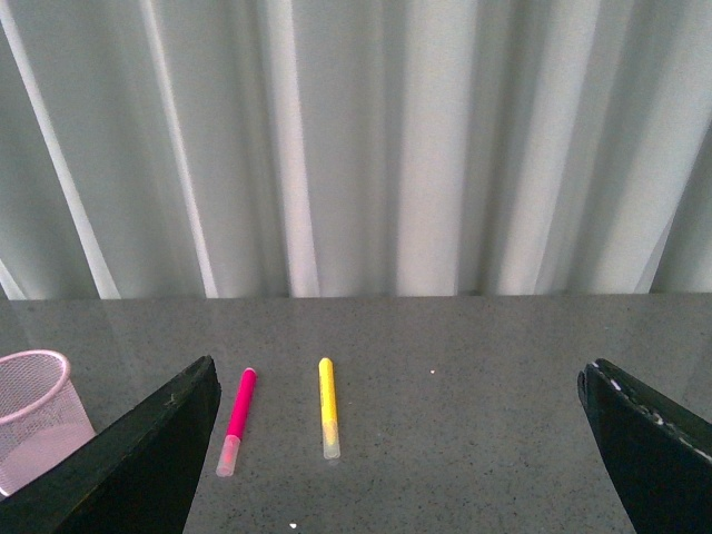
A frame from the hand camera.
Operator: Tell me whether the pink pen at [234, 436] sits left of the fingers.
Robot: Yes.
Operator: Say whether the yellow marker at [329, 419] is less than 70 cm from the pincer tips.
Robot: Yes.
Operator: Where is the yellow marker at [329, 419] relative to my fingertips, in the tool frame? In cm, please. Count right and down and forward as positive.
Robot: -3.6, 28.3, 23.6
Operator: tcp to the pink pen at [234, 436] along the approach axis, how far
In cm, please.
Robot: 21.6
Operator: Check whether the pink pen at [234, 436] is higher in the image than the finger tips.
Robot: No.
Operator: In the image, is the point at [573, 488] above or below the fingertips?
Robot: Below.
